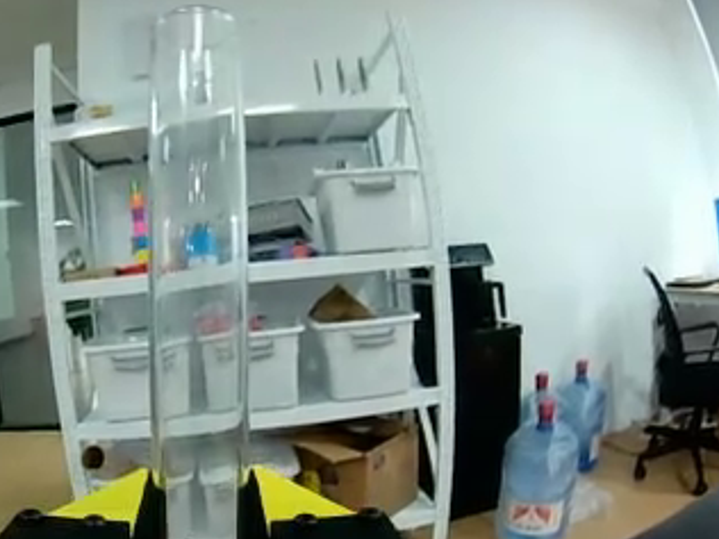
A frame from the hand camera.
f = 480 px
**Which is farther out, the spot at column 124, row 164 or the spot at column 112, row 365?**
The spot at column 124, row 164.

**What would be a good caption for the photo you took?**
A clear tube in front of a white storage shelf.

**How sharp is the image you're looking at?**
It's rather soft and low in resolution, so fine details are blurry.

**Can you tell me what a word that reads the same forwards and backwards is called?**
A palindrome

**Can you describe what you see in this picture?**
A clear, upright cylinder stands between my yellow-and-black gripper fingers, with a white shelving unit full of bins behind it and large blue water bottles and an office chair off to the right.

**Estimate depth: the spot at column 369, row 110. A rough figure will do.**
143 centimetres.

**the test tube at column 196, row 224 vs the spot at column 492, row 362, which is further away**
The spot at column 492, row 362.

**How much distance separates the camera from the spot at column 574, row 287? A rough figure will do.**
211 centimetres.

